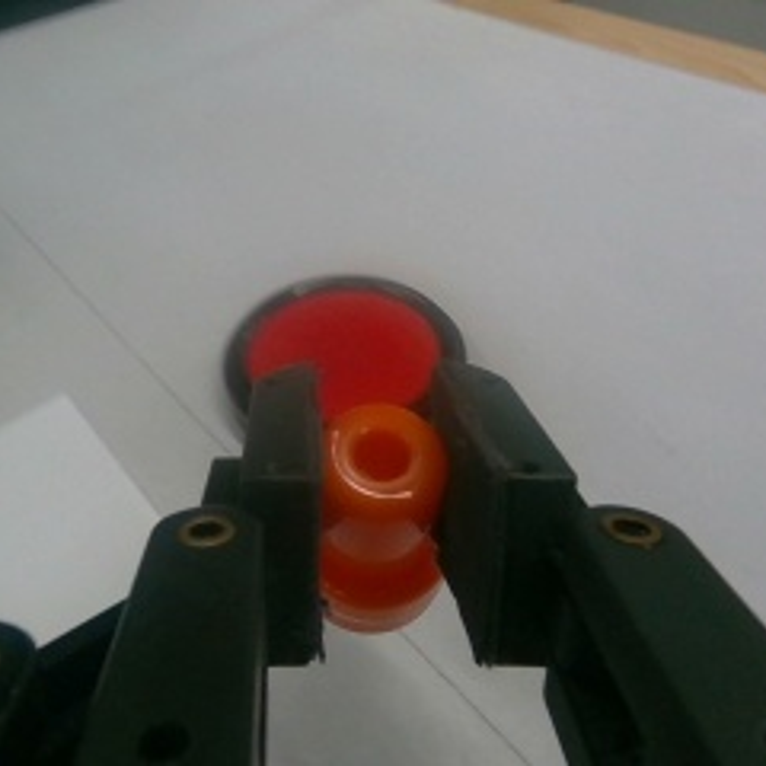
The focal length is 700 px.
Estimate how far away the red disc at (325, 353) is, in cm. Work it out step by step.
True span ≈ 5.6 cm
Opposite edges: (246, 362), (440, 342)
Apparent span = √((440 − 246)² + (362 − 342)²) = 195 px
Distance from the camera = focal length × true span ÷ apparent span = 700 × 5.6 ÷ 195 = 20.1 cm
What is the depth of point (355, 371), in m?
0.194
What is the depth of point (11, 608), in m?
0.165
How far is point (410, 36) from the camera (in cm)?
39.0
